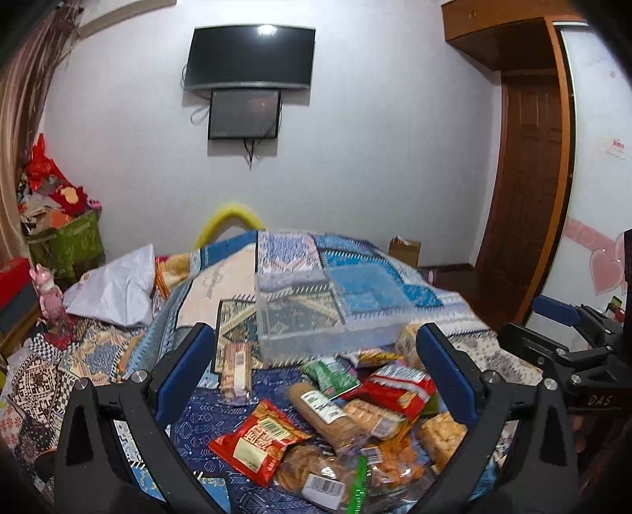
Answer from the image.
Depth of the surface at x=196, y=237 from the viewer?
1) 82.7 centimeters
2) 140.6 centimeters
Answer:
2)
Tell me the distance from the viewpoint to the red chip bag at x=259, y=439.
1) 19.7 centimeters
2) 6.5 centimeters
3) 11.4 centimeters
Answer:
1)
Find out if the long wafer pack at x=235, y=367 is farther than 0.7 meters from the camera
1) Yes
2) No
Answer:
2)
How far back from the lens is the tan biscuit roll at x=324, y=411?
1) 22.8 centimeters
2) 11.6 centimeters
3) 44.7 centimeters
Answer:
1)
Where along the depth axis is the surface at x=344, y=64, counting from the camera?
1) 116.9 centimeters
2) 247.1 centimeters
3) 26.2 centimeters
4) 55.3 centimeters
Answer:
1)
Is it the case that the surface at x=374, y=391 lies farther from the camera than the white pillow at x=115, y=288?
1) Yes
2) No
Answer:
2)
